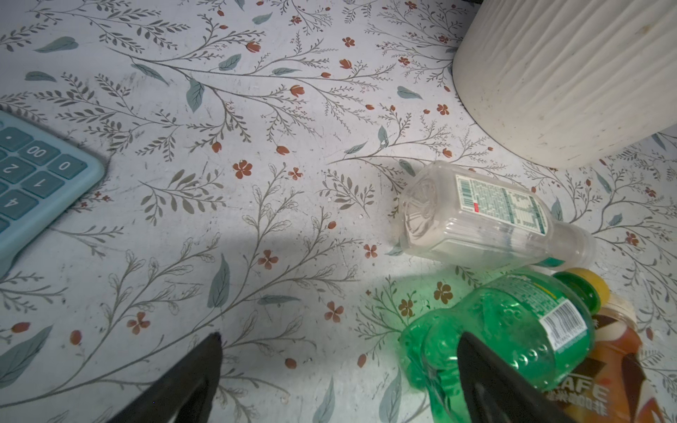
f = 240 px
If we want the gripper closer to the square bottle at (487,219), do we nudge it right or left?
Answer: right
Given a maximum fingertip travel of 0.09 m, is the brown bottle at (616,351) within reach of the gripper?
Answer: no
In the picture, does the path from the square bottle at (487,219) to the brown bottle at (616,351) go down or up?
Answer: down
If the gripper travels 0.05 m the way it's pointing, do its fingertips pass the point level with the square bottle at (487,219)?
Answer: no
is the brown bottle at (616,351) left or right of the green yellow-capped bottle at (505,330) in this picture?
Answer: right
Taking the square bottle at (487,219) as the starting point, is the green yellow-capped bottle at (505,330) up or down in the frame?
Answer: down
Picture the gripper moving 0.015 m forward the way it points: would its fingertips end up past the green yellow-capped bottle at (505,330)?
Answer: no
